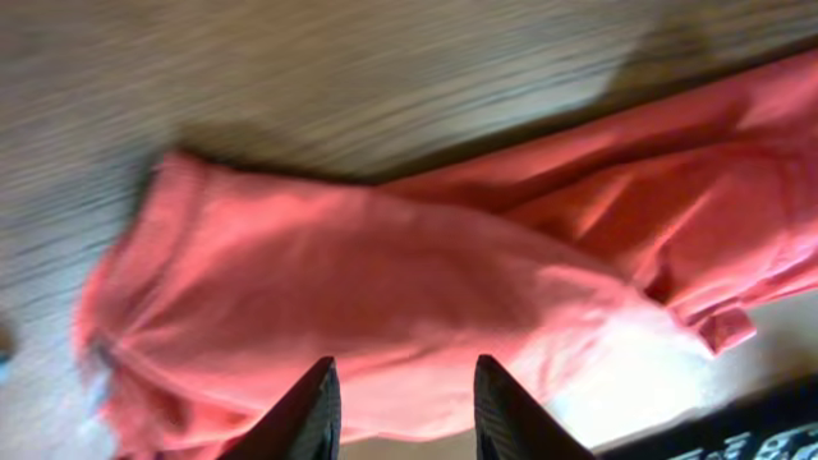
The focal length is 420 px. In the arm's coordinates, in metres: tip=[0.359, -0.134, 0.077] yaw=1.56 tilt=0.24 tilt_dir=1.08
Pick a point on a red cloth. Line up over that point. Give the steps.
Red cloth: at (524, 251)
Spot straight below the gripper: (366, 214)
Gap right in the image ≈ 0.056 m
Gap up in the image ≈ -0.008 m
Image right, in the arm's axes = (cos(yaw), sin(yaw)) = (cos(1.56), sin(1.56)) = (0.011, 1.000)
Image up, in the arm's axes = (-sin(yaw), cos(yaw)) = (-1.000, 0.011)
Move = gap right · image right + gap up · image up = 0.056 · (0.011, 1.000) + (-0.008) · (-1.000, 0.011) = (0.009, 0.056) m
Goal = tip + move = (0.359, -0.134) + (0.009, 0.056) = (0.368, -0.078) m
Distance to move = √(0.009² + 0.056²) = 0.057 m
Lined up before the move (within 0.02 m)? 0.057 ≥ 0.02, so no
